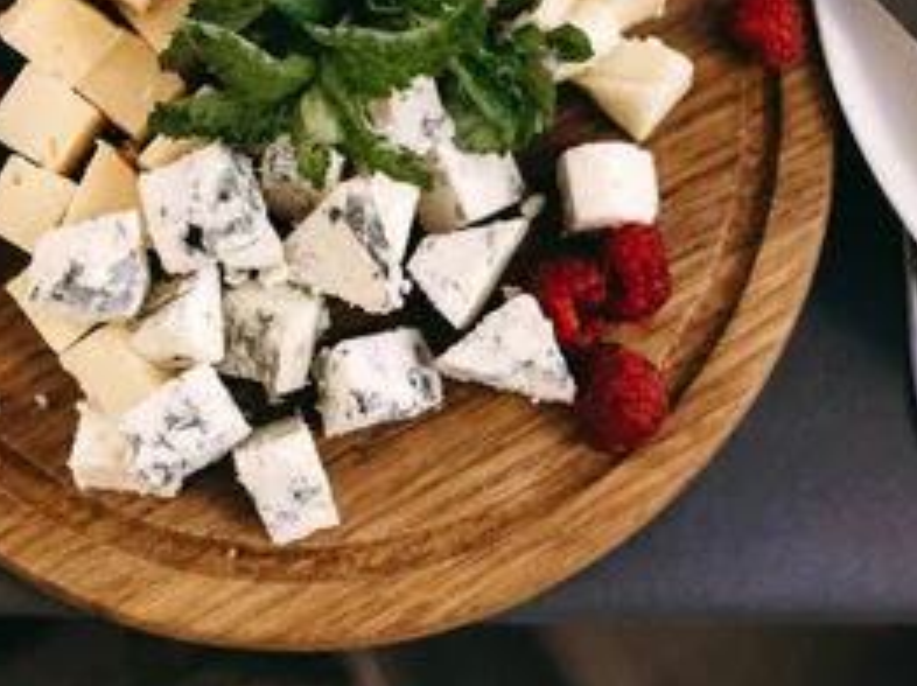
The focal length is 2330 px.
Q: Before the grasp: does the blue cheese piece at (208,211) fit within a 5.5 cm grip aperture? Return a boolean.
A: True
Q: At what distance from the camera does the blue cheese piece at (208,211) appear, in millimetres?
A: 545 mm
